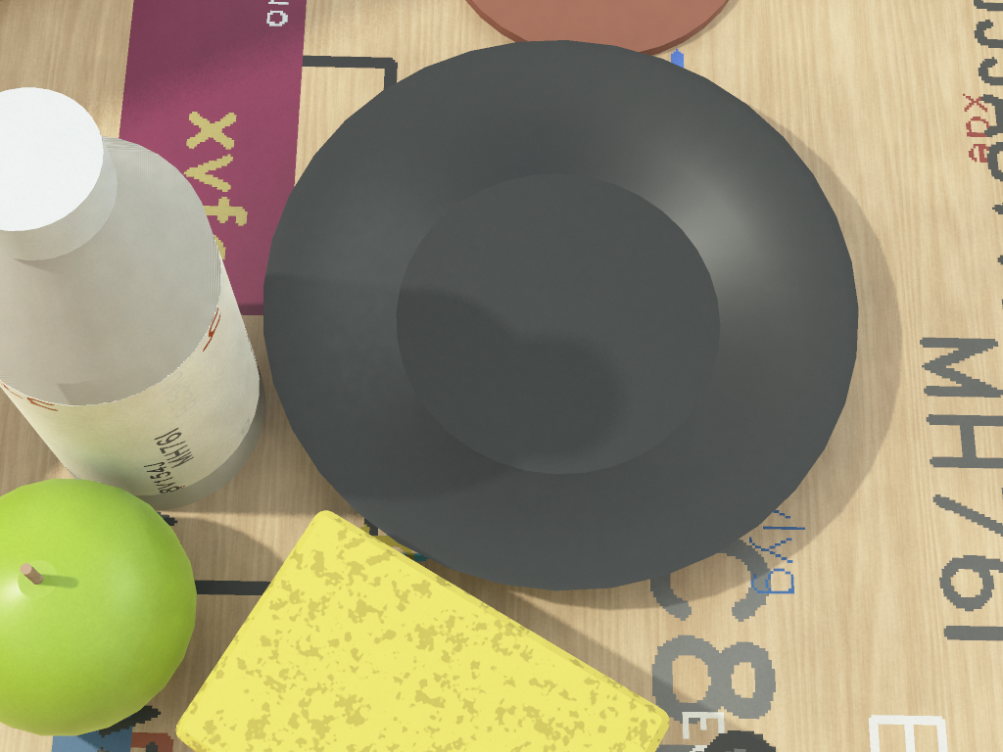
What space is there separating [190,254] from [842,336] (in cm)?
18.0

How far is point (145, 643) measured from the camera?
36.4 centimetres

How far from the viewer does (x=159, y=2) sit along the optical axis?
474 mm

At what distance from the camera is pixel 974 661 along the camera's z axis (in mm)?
411

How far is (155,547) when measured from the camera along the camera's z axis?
14.61 inches

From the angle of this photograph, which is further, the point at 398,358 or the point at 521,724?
the point at 398,358

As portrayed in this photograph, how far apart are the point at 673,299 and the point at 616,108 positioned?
0.188 feet

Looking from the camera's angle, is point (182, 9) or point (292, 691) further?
point (182, 9)

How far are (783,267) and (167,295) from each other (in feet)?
0.595

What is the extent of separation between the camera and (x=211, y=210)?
45.1 centimetres

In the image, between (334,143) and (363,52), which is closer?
(334,143)

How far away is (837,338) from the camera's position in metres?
0.422

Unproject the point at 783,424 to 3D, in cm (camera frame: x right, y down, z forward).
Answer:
(7.4, 1.3, 41.7)

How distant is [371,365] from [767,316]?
0.108 meters

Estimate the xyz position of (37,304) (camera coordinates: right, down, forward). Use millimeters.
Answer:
(-91, -14, 314)

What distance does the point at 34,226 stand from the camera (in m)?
0.292

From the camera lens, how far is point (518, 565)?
399 millimetres

